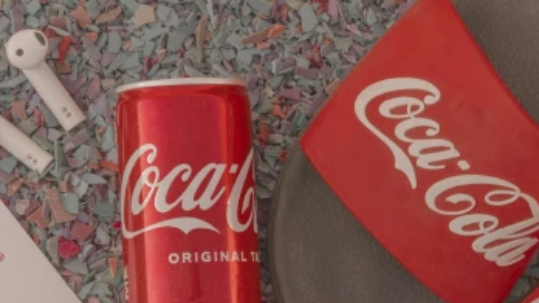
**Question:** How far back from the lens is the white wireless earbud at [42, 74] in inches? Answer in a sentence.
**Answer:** The picture puts the white wireless earbud at [42, 74] at a depth of 21.0 inches.

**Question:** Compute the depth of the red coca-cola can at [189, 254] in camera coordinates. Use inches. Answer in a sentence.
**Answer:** Relative to the camera, the red coca-cola can at [189, 254] sits at a depth of 19.3 inches.

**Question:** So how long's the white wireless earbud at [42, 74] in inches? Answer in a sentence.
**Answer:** Based on the photo, the length of the white wireless earbud at [42, 74] is estimated at 1.7 inches.

